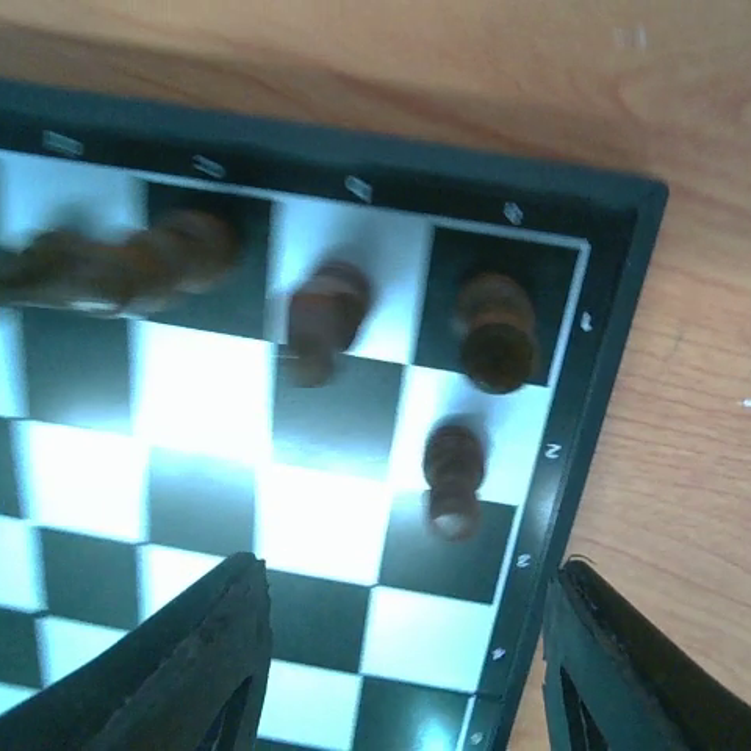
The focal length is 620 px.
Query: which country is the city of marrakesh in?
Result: morocco
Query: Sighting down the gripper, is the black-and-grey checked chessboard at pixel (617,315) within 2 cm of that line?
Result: No
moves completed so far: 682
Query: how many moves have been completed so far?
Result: 682 moves have been completed so far.
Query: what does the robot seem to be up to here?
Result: moving or setting up chess pieces
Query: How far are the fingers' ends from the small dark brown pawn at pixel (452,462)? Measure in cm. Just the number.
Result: 4.3
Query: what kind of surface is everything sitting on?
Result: it's all on a light brown surface with a wood grain look.
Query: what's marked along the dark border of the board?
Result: small white letters and numbers
